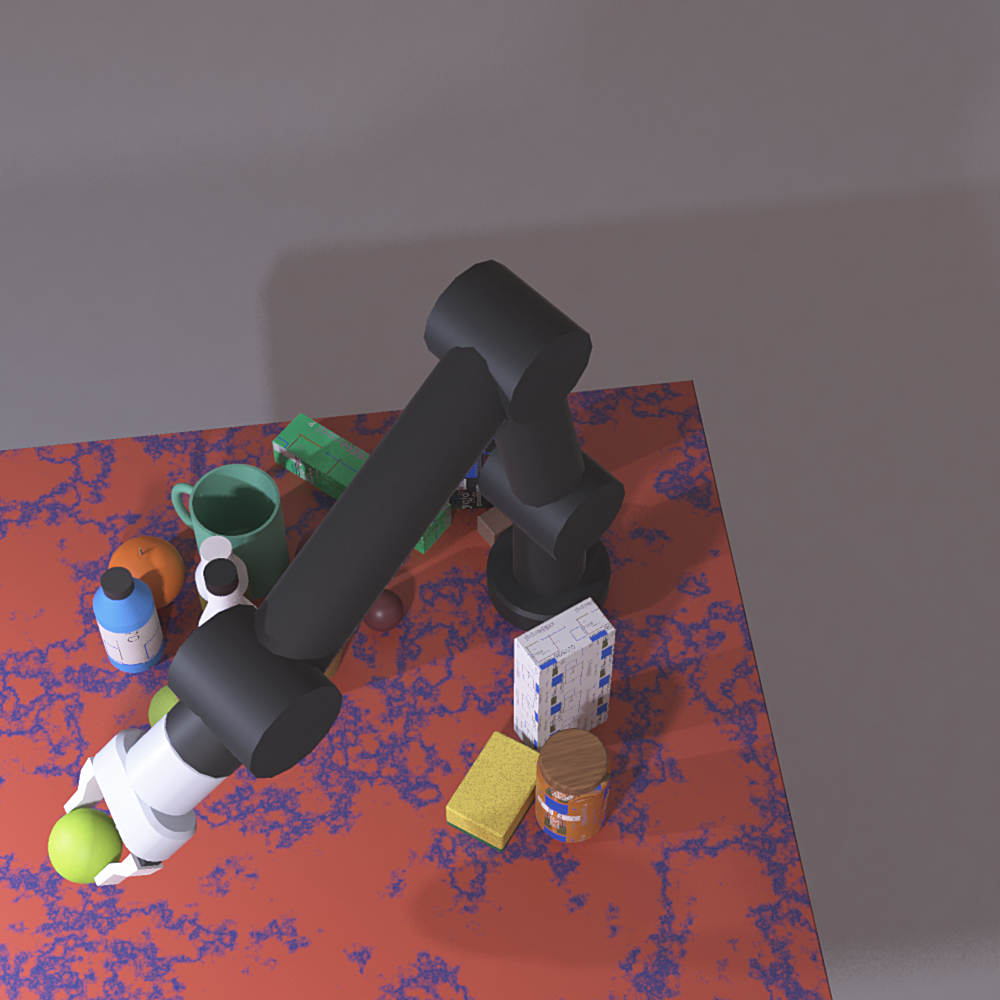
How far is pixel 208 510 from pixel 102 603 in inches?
6.44

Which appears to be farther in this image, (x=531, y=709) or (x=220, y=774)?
(x=531, y=709)

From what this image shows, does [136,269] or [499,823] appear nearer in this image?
[499,823]

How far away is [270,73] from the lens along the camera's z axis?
3.478 m

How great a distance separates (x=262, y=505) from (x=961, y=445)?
1325 mm

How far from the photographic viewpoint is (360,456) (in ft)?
7.032

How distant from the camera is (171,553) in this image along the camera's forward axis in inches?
80.77

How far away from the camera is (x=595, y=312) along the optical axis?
318.8 cm

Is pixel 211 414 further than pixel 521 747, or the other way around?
pixel 211 414

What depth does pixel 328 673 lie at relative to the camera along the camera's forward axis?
2022mm

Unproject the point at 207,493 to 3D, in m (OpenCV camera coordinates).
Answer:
(-0.289, -0.006, 2.056)

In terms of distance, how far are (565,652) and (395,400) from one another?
1.287 metres

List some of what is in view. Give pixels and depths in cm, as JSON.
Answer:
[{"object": "ball", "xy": [385, 612], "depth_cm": 203.7}, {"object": "bottle", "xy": [128, 621], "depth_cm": 196.9}]

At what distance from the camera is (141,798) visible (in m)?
1.669

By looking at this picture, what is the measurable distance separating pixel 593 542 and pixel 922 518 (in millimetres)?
1122

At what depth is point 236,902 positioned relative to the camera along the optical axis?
1.907 metres

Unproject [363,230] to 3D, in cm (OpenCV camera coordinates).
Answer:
(-21.5, -42.5, 328.2)

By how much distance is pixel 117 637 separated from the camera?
1987 mm
